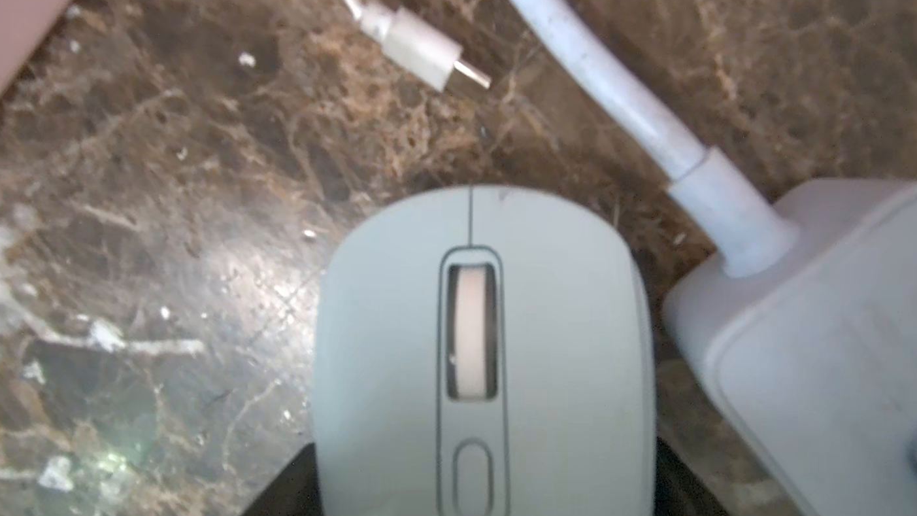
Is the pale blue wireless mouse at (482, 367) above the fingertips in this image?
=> Yes.
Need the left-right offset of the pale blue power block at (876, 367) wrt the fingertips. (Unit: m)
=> I'd say 0.057 meters right.
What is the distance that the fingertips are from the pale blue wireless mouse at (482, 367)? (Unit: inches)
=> 1.6 inches in a straight line.
